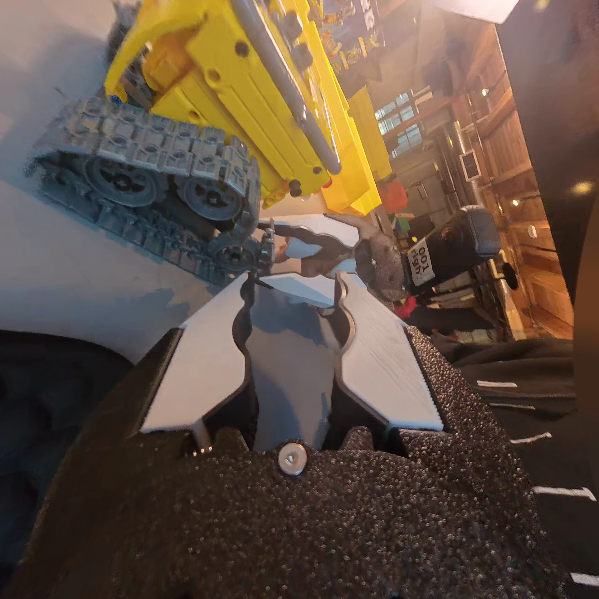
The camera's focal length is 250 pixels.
### Could you estimate how far the silver screw @ (x=292, y=459) is from the camera (metres)? Leave out the unit.
0.053

### What's the distance from my viewpoint to point (x=487, y=226) (metres)? Leave out the unit.
0.189

### What's the range from the camera to point (x=445, y=121) (metres)? Leave out the unit.
4.965

